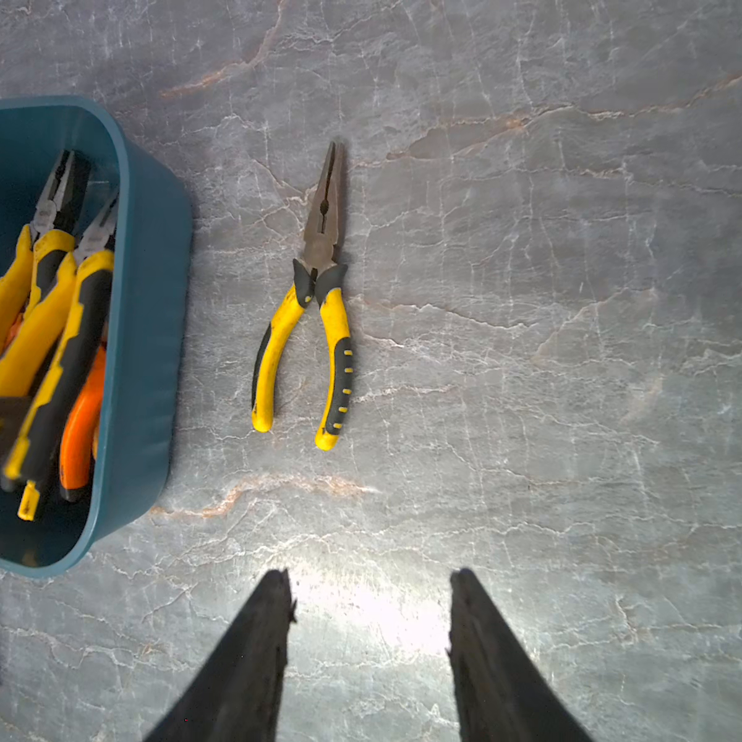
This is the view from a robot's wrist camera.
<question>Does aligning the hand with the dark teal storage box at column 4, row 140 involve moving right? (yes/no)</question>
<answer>No</answer>
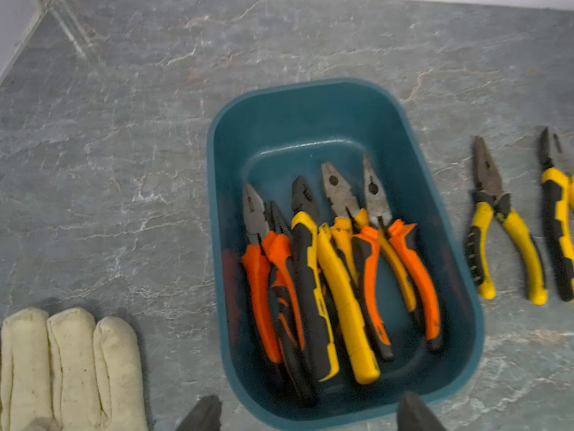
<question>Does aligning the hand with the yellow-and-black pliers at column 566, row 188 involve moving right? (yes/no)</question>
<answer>Yes</answer>
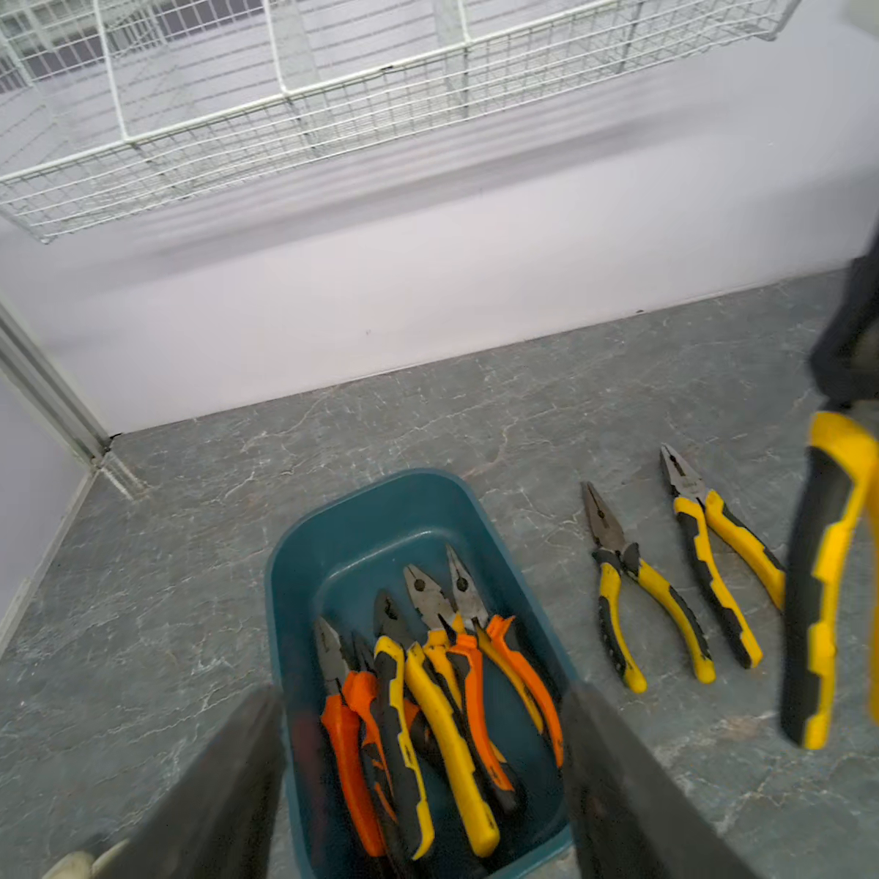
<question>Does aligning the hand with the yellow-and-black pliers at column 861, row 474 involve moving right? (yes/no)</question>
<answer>Yes</answer>
